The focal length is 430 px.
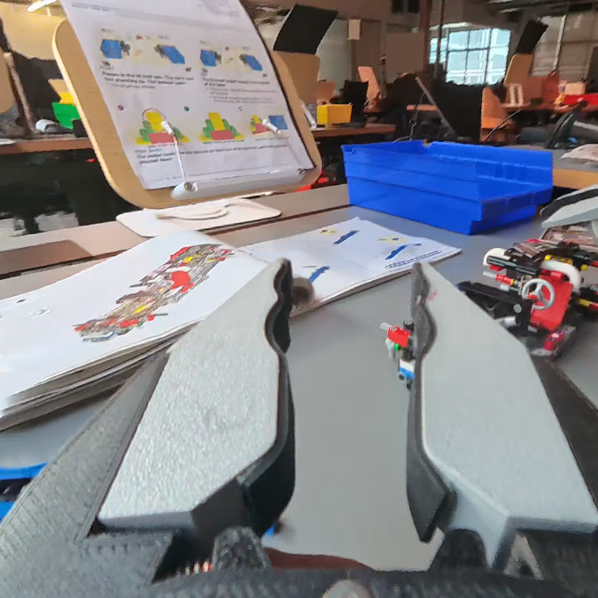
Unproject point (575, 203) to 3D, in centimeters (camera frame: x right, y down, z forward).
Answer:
(29.1, -10.1, 42.2)

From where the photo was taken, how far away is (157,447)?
0.076 meters

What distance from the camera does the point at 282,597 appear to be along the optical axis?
0.167ft

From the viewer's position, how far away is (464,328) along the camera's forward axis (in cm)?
9.7

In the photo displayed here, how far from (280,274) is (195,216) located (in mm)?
612

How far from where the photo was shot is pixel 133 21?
0.591 m

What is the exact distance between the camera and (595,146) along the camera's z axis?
761mm

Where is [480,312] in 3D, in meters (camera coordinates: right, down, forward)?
(0.045, 0.003, 0.102)

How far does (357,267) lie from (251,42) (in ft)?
1.459

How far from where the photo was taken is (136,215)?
2.430ft

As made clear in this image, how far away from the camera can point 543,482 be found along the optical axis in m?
0.063

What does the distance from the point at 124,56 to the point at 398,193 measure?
1.339 feet

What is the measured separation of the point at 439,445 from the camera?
71 mm

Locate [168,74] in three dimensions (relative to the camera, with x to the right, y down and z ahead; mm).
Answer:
(-164, -293, 598)

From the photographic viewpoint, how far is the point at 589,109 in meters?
3.854
